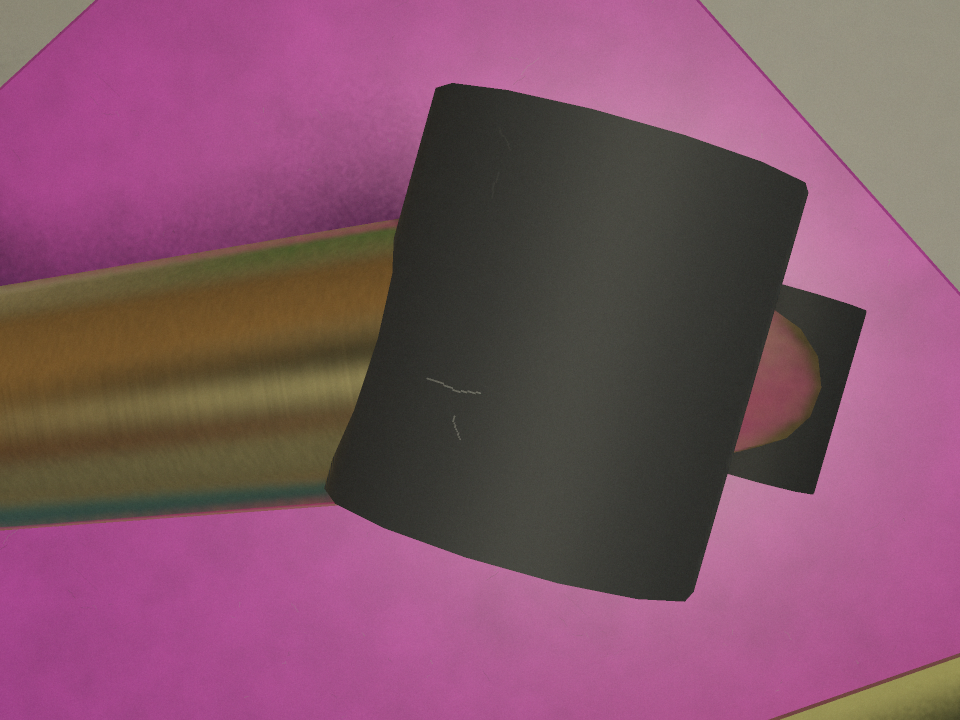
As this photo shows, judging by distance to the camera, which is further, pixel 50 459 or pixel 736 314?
pixel 50 459

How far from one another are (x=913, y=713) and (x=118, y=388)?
716mm

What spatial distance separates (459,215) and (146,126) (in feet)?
2.268

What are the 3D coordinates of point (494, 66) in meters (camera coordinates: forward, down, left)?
(0.992, -0.169, -0.008)

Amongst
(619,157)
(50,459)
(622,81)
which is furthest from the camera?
(622,81)

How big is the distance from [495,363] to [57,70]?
28.66 inches

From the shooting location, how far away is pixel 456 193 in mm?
341

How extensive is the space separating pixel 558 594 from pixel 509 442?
68.4cm

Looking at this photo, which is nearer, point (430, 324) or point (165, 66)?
point (430, 324)

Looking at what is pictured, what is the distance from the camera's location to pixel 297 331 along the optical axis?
1.204ft

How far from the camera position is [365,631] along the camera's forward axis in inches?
39.56

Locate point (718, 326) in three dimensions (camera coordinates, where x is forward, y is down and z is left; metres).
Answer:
(0.338, -0.007, -0.047)

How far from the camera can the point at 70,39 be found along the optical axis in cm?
99.5

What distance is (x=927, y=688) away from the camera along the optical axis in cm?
99.3

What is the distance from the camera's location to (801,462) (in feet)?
2.579

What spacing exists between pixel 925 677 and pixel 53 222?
0.567m

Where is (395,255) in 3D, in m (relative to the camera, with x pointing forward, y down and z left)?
(0.361, -0.022, 0.018)

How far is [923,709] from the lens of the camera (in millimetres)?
994

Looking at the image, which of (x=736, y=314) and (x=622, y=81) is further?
(x=622, y=81)

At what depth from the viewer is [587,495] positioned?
0.331 meters

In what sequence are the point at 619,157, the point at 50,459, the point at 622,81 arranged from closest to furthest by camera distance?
the point at 619,157, the point at 50,459, the point at 622,81

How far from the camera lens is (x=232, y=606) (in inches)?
39.59

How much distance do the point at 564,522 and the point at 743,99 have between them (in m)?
0.697
